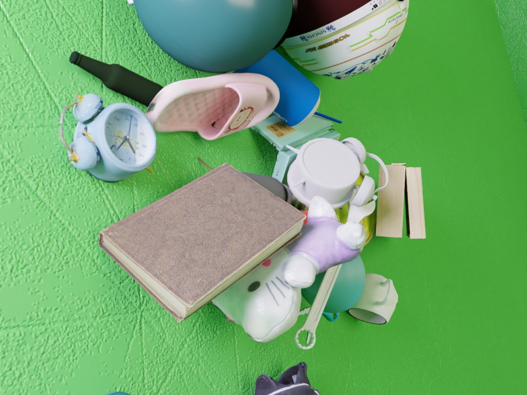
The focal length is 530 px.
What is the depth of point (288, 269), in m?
0.66
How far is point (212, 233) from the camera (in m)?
0.63
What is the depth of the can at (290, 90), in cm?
84.5
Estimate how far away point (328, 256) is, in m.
0.79
